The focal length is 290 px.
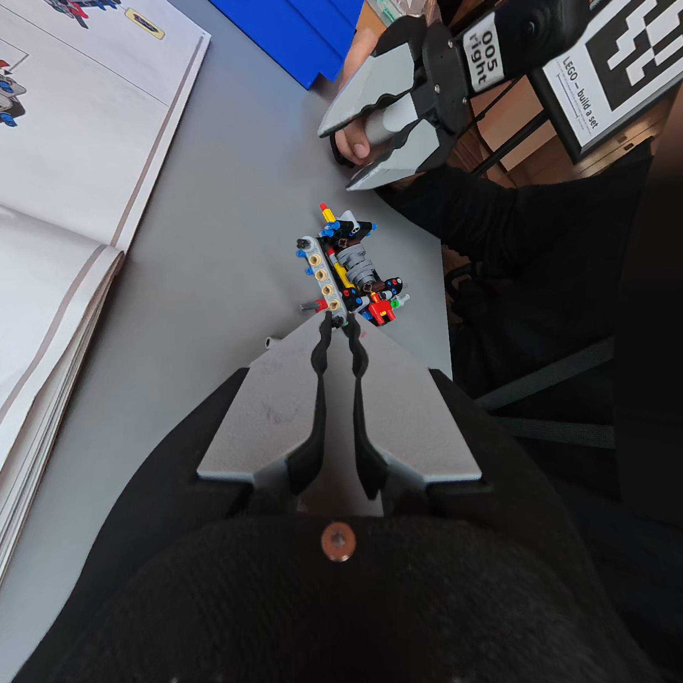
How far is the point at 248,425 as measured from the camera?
7.5 cm

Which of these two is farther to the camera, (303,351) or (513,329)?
(513,329)

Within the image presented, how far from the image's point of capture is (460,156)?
3.666 meters

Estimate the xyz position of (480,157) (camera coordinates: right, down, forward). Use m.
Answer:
(2.175, -2.881, 4.476)

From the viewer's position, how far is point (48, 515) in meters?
0.100

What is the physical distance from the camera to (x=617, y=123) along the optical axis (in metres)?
0.610

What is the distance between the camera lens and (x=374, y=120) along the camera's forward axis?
9.77 inches

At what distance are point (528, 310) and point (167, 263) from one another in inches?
13.89

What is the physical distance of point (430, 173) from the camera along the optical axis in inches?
14.07

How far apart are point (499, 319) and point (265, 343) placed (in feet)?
0.977

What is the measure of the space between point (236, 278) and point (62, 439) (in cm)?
11.5

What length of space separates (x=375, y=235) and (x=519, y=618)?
0.316 m

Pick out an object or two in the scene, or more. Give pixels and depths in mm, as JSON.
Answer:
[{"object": "partly built assembly", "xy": [364, 266], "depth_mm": 225}, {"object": "blue bin", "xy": [295, 33], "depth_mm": 301}]

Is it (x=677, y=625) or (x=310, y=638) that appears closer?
(x=310, y=638)

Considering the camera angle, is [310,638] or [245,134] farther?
[245,134]

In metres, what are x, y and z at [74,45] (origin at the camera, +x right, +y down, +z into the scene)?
(-0.159, -0.177, 0.171)

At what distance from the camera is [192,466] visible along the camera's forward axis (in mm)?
66

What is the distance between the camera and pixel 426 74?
21.8cm
